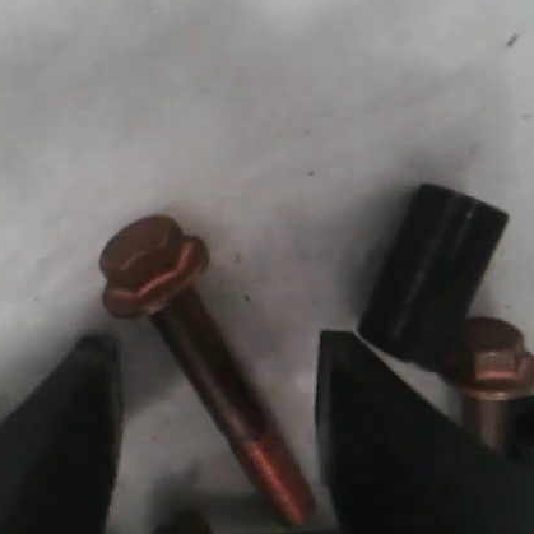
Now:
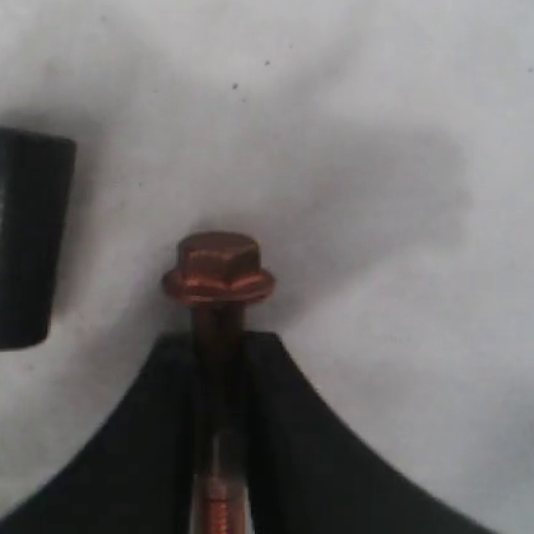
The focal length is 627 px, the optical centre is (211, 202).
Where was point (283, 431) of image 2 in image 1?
on the gripper
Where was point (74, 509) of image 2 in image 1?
on the gripper
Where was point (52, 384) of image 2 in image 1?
hidden
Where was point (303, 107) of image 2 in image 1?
out of view
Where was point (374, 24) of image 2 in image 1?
out of view
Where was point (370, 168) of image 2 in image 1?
out of view
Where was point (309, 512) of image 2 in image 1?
on the gripper
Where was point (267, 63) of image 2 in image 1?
out of view
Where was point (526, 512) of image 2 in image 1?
out of view
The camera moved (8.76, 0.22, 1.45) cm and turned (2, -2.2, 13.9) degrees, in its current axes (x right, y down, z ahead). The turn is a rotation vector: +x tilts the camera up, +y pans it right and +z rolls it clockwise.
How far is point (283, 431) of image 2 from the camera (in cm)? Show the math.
In image 1: it moves with the camera, so can't triangulate
Depth by eye ≈ 8.1 cm
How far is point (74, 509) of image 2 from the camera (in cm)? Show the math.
In image 1: it moves with the camera, so can't triangulate
Depth by eye ≈ 6.5 cm
